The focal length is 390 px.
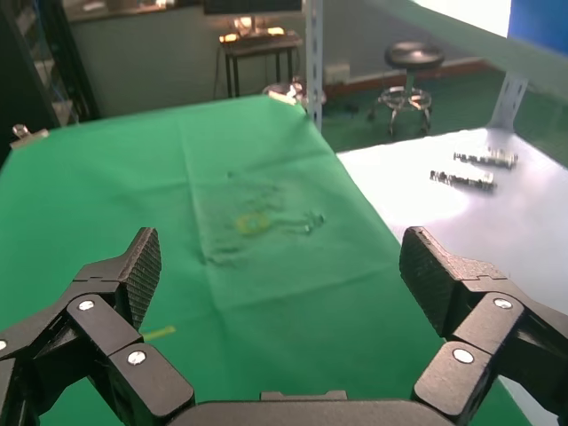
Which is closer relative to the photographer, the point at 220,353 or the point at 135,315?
the point at 135,315

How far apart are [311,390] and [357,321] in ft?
0.31

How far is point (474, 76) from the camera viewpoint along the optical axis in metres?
2.80

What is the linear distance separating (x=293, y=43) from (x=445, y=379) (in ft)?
7.04

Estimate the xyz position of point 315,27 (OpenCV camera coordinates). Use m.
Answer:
(0.052, -0.314, 0.663)

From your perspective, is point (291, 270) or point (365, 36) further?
point (365, 36)

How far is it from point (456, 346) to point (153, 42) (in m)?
2.49

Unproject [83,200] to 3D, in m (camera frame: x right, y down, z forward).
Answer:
(-0.316, -0.020, 0.591)

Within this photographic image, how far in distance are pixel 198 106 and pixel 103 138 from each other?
0.676 feet

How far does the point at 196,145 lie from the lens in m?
0.70

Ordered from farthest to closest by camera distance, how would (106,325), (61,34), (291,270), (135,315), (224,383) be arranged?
1. (61,34)
2. (291,270)
3. (224,383)
4. (135,315)
5. (106,325)

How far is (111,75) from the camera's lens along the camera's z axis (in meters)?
2.26

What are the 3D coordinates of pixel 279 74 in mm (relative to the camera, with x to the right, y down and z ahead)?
(-33, -819, 2306)

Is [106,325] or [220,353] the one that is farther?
[220,353]

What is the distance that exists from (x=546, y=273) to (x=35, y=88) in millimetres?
1636

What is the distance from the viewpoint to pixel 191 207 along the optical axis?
0.57 meters

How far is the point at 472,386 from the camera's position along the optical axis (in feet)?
0.24

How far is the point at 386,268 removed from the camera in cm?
47.9

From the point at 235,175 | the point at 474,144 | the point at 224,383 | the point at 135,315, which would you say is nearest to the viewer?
the point at 135,315

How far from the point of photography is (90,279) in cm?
11.1

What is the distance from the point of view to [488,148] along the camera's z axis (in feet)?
2.68

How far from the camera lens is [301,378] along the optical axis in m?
0.38

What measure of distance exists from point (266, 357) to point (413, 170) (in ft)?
1.67
